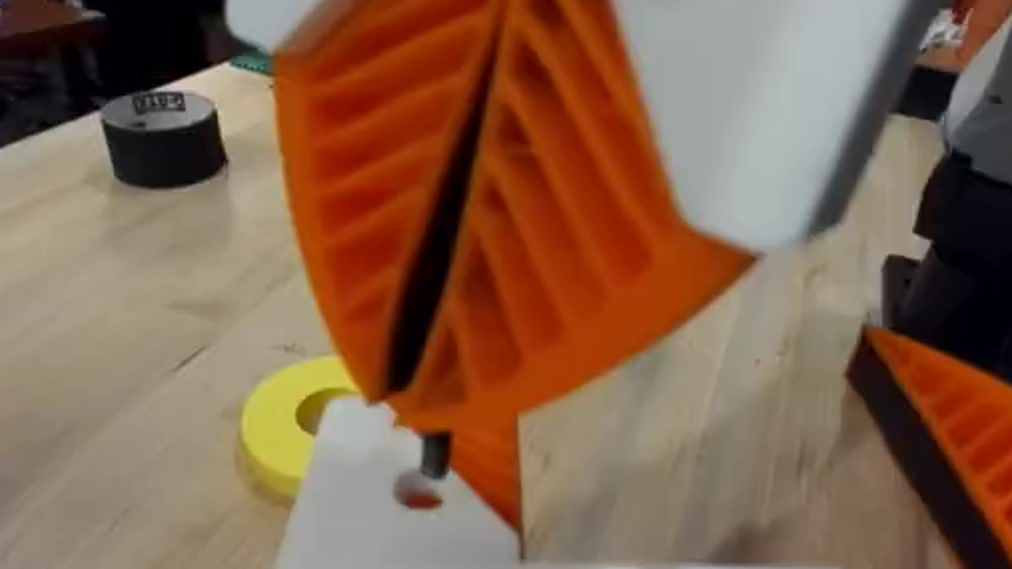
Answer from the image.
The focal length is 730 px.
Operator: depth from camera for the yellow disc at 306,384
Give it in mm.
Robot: 384 mm.
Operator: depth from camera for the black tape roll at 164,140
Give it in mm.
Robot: 551 mm.
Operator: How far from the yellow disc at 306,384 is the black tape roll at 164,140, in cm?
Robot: 28.3 cm.
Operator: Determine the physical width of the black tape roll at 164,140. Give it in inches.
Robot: 3.3 in.
